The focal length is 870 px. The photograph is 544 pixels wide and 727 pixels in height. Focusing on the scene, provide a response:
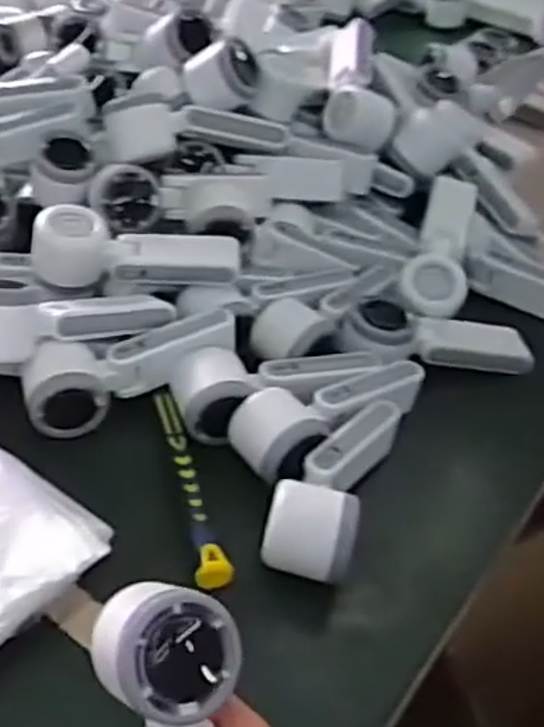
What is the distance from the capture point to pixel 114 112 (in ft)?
2.546

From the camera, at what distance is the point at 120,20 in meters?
0.874

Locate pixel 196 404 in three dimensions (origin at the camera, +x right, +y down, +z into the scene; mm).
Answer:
(-56, 30, 633)

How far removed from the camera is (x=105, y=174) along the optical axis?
747 millimetres

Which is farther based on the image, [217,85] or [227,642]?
[217,85]

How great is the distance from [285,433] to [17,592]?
8.41 inches

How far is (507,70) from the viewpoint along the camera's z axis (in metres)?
1.060

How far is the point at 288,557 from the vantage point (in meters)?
0.560

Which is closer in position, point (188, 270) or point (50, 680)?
point (50, 680)

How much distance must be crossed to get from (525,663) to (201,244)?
118.0 cm

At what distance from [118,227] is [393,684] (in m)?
0.418

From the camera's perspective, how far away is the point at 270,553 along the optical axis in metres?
0.565

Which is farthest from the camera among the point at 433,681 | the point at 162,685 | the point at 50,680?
the point at 433,681

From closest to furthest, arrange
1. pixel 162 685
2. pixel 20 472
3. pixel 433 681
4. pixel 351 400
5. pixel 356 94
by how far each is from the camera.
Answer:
1. pixel 162 685
2. pixel 20 472
3. pixel 351 400
4. pixel 433 681
5. pixel 356 94

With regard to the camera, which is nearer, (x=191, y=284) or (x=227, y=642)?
(x=227, y=642)

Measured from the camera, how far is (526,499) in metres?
0.671

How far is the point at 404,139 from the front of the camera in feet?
2.832

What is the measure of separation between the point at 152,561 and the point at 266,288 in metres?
0.270

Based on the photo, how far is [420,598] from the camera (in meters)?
0.567

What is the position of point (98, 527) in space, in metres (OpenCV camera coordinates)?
(-0.111, 0.104, 0.547)

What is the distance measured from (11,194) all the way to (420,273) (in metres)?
0.386

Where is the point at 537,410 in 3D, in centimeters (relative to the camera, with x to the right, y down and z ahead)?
(21.8, 3.8, 74.0)

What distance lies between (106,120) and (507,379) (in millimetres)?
425
